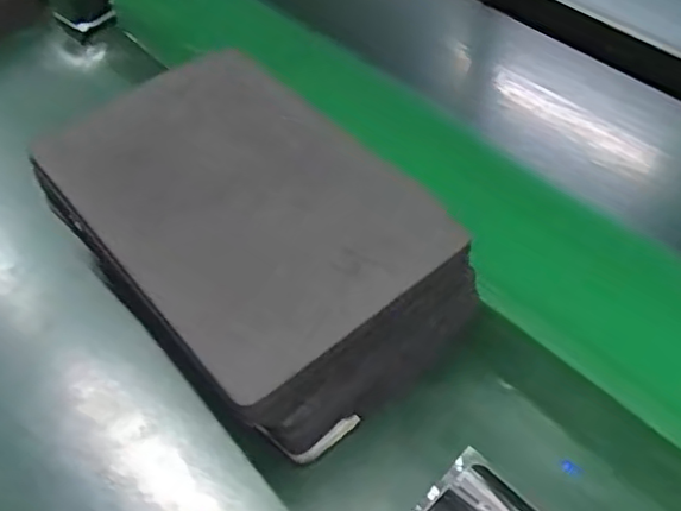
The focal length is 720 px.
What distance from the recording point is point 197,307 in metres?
0.38

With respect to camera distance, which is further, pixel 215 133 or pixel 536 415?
pixel 215 133

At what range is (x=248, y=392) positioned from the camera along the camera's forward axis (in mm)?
338

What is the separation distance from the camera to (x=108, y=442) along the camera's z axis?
1.445 feet

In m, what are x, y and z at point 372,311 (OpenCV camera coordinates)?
(0.016, 0.029, 0.365)

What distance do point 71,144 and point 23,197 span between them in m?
0.12

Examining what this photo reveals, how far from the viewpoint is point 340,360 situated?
1.220ft

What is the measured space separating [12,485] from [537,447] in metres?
0.32

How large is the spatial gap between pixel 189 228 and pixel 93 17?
348mm

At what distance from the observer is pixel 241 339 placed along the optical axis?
14.14 inches

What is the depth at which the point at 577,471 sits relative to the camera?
41.1cm

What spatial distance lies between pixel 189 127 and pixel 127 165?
57 millimetres

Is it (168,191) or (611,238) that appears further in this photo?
(611,238)

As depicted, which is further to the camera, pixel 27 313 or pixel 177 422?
pixel 27 313

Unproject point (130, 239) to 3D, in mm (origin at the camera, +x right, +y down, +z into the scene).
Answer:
(-116, -9, 400)

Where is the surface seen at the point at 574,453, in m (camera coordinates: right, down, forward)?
(0.137, 0.116, 0.418)

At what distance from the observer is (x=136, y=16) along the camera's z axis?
661 mm

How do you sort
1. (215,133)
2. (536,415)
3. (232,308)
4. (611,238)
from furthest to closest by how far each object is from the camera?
(611,238), (215,133), (536,415), (232,308)

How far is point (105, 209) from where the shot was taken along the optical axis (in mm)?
411

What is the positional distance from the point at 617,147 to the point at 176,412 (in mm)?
415

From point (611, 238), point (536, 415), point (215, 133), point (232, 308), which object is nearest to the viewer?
point (232, 308)

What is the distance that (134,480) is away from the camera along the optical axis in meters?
0.41

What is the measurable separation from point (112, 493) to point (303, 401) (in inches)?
5.12
